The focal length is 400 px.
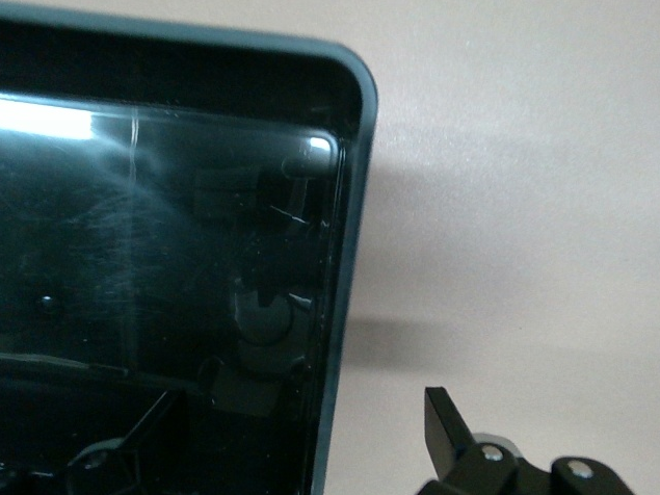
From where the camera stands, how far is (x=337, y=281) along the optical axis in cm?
20.7

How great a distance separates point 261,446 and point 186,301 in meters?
0.095

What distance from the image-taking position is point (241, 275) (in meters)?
0.212

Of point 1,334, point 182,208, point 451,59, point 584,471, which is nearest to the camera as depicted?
point 584,471

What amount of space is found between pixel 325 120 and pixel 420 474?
0.663ft

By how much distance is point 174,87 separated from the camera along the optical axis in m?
0.185

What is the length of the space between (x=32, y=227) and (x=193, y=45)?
0.138m

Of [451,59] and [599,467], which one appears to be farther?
[451,59]

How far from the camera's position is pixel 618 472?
0.722 feet

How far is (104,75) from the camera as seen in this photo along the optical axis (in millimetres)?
181

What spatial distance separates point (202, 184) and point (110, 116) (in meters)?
0.055

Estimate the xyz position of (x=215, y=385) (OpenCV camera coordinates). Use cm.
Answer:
(-6.4, 7.7, 22.5)

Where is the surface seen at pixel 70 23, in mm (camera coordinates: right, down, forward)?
(-96, -83, 149)

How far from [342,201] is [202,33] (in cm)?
9.3

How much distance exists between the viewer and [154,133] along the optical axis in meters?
0.199

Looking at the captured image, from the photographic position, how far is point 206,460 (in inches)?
9.24

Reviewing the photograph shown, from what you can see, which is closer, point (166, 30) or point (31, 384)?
point (166, 30)

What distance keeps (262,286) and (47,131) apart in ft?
0.439

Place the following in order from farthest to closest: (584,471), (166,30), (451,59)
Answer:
(451,59), (166,30), (584,471)

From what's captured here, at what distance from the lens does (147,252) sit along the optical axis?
212 millimetres

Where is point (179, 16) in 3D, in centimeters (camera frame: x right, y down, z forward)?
(-7.1, -11.0, 19.0)

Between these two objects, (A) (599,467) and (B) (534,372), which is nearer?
(A) (599,467)

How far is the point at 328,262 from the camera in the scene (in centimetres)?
20.7
